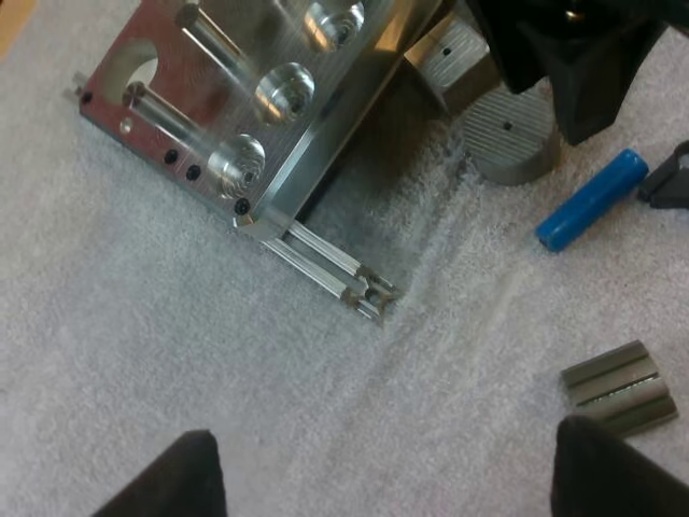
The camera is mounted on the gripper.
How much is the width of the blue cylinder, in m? 0.018
